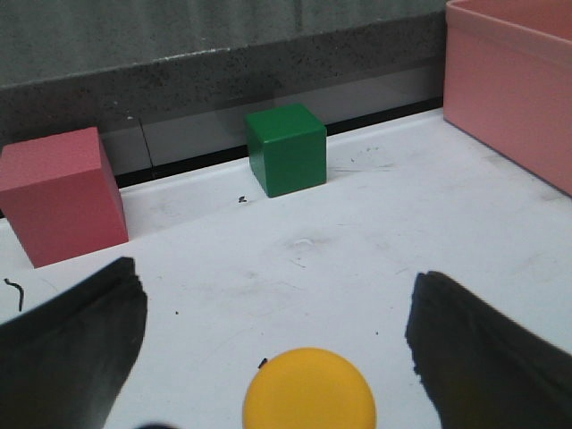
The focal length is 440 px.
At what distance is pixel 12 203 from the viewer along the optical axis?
0.256 m

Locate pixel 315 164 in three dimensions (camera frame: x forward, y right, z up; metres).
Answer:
(0.327, 0.021, 0.022)

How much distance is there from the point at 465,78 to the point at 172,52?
231 millimetres

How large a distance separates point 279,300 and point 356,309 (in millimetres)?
44

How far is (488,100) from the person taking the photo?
1.119 ft

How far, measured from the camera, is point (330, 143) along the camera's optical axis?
1.281 ft

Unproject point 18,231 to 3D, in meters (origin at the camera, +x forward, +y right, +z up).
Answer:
(0.267, -0.162, -0.022)

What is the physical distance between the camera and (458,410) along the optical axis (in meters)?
0.085

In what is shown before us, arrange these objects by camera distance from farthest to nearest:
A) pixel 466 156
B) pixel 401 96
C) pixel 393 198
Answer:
pixel 401 96, pixel 466 156, pixel 393 198

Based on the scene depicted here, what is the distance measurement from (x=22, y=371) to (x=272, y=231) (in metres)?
0.235

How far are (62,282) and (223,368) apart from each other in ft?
0.408

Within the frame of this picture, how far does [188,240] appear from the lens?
11.69 inches

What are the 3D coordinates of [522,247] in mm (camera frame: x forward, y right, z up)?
(273, 146, -32)

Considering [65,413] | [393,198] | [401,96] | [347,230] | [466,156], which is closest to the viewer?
[65,413]

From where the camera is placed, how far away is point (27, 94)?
0.292 metres

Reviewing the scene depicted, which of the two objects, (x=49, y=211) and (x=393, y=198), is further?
(x=393, y=198)

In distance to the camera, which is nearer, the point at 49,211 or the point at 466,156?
the point at 49,211

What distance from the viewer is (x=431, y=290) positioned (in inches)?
3.77

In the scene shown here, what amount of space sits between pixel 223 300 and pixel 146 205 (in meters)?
0.118

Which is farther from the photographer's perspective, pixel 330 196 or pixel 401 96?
pixel 401 96

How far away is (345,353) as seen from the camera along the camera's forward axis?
222mm

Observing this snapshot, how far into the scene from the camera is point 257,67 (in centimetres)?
34.0

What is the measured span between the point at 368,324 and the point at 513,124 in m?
0.195
